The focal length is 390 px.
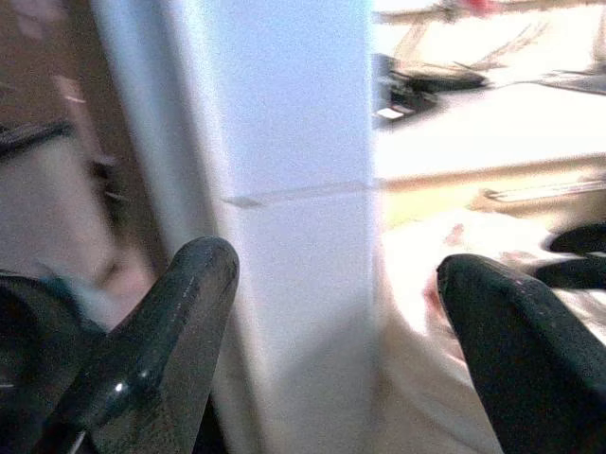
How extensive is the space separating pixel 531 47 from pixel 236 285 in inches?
47.38

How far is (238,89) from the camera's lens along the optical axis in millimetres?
261

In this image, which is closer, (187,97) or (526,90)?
(187,97)

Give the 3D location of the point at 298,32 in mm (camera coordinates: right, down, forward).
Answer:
(-6, -129, 252)

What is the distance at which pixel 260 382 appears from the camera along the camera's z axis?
38.6cm

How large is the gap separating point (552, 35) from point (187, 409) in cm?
126.8

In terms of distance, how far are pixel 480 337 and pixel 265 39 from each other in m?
0.233

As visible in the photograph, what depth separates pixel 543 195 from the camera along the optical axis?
612 mm

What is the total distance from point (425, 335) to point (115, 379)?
1.081 ft

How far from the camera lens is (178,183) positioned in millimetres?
296

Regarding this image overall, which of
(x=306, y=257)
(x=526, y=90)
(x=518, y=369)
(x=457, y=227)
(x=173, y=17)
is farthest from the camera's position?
(x=526, y=90)

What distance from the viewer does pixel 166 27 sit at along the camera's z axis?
0.778ft

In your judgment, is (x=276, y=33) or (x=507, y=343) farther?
(x=276, y=33)

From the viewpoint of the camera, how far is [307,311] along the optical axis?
369mm

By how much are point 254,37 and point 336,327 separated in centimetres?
27.6

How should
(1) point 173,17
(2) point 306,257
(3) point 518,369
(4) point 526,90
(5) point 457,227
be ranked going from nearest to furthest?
(3) point 518,369, (1) point 173,17, (2) point 306,257, (5) point 457,227, (4) point 526,90

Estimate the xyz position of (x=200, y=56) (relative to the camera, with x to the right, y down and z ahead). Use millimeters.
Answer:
(-69, -111, 247)

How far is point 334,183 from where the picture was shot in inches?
12.20

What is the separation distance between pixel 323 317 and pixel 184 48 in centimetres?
26.2

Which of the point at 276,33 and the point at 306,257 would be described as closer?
the point at 276,33

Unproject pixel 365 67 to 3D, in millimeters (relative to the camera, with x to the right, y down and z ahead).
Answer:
(41, -113, 271)

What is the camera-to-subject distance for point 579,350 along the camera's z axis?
60 mm

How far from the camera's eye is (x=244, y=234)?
31.2cm
